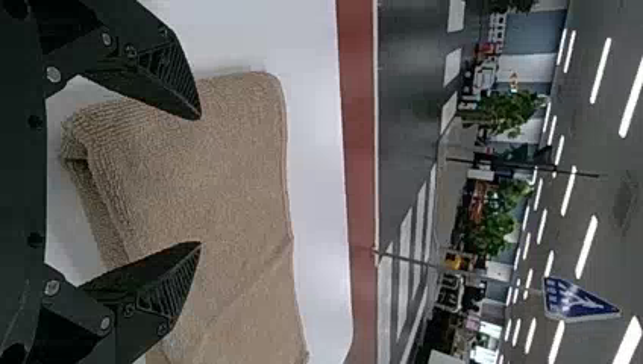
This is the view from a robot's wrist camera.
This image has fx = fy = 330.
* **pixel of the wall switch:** Not found
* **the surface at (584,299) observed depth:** 2.6 meters
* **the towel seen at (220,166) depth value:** 0.3 meters
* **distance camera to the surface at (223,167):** 0.3 meters
